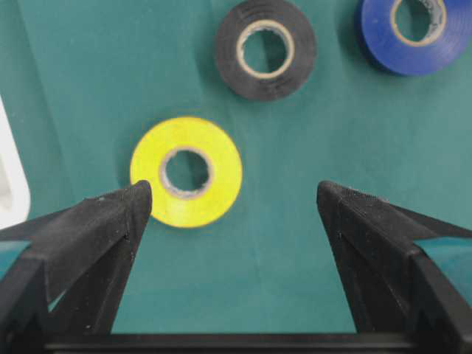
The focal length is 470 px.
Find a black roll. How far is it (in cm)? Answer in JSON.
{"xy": [253, 16], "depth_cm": 30.4}
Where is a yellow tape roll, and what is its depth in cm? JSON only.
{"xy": [178, 208], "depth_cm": 31.8}
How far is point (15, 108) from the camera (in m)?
0.325
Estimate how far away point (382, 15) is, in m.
0.307
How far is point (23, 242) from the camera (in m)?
0.101
